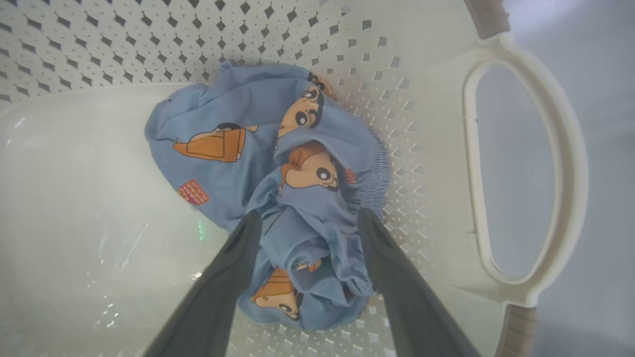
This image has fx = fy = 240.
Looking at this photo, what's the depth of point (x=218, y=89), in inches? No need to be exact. 5in
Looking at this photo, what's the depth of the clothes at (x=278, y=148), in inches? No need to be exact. 5in
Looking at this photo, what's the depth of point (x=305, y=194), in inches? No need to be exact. 5in
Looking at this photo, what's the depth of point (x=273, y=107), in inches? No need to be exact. 6in
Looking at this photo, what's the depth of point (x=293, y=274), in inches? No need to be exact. 5in
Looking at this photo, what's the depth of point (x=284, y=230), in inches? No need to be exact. 5in
